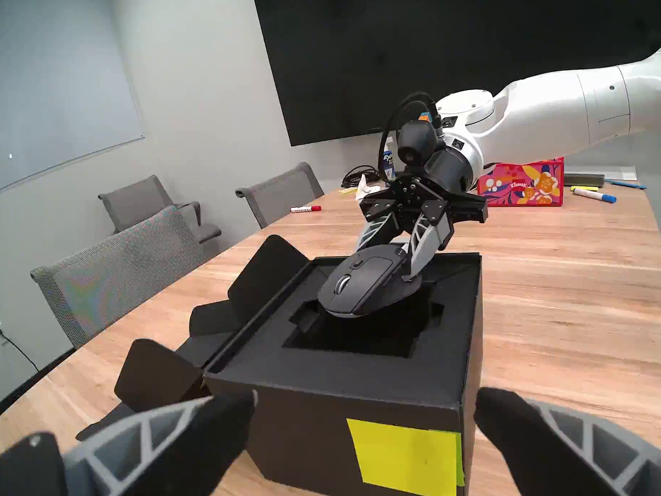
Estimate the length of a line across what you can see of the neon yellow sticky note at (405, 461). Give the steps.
True size ≈ 8.0 cm
Endpoints: (356, 455), (461, 468)
Size in the image = √((461 - 356)² + (468 - 455)²) = 106 px
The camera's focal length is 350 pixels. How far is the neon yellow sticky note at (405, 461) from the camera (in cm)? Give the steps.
Depth = focal length · true size / size in the image = 350 · 8.0 / 106 = 26.4 cm
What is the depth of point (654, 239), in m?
0.648
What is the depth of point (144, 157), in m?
2.308
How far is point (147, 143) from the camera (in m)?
2.308
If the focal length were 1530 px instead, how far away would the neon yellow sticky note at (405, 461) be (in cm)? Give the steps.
Depth = focal length · true size / size in the image = 1530 · 8.0 / 106 = 115.5 cm
